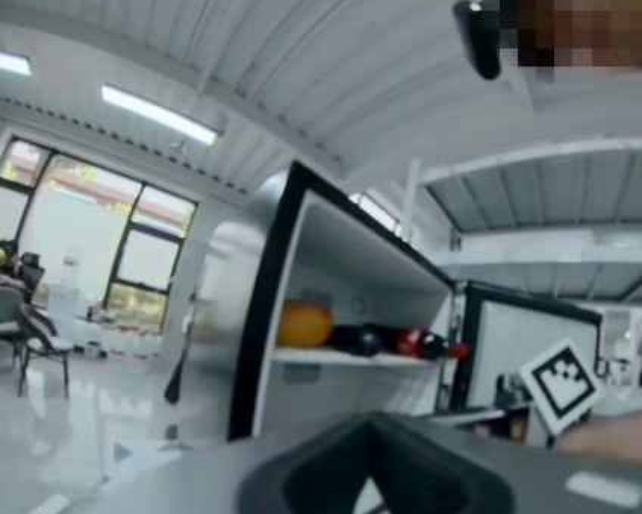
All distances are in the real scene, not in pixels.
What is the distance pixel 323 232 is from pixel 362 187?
248.6cm

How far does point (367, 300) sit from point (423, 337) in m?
0.200

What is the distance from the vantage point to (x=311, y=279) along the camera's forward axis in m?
0.466

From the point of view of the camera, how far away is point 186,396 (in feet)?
1.044

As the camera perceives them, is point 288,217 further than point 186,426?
No

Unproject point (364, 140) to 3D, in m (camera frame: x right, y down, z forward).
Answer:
(0.399, -1.195, 2.230)

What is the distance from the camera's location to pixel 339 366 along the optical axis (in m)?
0.484

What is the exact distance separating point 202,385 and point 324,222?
0.818ft

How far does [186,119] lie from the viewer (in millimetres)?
1860

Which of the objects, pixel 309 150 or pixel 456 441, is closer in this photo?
pixel 456 441

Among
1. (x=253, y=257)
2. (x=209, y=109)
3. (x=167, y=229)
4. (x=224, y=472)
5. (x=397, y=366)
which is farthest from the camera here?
(x=167, y=229)

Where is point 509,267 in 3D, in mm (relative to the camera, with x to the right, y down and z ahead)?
(637, 13, 621)

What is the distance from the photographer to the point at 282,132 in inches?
87.80

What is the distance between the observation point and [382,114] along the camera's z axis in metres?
1.865

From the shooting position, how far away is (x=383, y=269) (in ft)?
1.255

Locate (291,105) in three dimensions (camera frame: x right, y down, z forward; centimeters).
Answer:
(-31.0, -141.3, 203.2)

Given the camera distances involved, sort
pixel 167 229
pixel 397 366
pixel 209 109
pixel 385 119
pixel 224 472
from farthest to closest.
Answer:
1. pixel 167 229
2. pixel 209 109
3. pixel 385 119
4. pixel 397 366
5. pixel 224 472

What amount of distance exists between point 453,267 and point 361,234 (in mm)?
662

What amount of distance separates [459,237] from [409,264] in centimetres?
127.7

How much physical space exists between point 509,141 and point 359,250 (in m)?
1.778

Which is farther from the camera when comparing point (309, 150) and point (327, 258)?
point (309, 150)

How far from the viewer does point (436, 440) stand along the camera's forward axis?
0.058 metres

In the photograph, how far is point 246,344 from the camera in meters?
0.177
